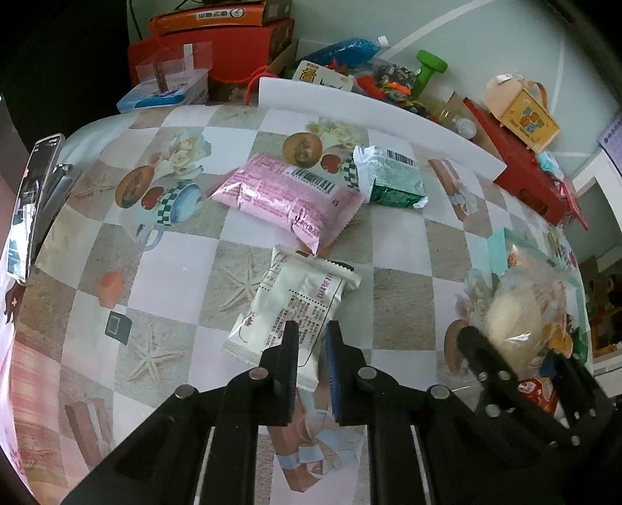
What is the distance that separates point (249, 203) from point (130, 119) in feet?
0.83

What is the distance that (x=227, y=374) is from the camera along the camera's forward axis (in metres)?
0.14

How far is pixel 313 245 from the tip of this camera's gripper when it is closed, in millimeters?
58

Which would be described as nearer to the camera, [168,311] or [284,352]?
[284,352]

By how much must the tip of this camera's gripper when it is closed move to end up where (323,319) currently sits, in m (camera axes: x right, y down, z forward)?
(0.008, -0.004, 0.008)

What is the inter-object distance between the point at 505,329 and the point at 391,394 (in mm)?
90

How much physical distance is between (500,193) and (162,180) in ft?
1.50

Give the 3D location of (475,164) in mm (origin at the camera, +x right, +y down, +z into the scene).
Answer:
(265, -166, 289)

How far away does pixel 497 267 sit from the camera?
8.12 inches

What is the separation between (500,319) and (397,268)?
10.0cm

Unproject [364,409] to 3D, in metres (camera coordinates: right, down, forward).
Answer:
(0.018, 0.047, 0.067)

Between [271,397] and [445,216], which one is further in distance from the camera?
[445,216]

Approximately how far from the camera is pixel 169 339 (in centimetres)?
13.8

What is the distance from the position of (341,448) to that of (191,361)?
4.70 inches

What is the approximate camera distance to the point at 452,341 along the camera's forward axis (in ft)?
0.57

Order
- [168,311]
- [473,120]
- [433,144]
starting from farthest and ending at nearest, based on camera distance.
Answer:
[473,120]
[433,144]
[168,311]

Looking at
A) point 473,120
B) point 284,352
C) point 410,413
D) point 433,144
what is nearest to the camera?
point 410,413

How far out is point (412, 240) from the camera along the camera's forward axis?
208 millimetres

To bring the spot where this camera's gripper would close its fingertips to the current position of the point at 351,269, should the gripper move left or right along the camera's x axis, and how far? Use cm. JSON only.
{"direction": "right", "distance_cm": 3.2}

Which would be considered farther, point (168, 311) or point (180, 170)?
point (180, 170)

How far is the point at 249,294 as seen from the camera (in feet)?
0.53

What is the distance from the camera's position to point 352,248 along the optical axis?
192 mm

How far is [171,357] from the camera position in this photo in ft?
0.44

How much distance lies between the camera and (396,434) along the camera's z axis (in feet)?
0.16

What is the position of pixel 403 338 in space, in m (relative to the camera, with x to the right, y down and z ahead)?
(0.072, 0.055, 0.169)

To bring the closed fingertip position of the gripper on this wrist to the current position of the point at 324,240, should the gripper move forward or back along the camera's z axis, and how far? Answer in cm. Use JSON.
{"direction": "forward", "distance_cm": 3.0}

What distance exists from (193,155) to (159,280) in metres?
0.13
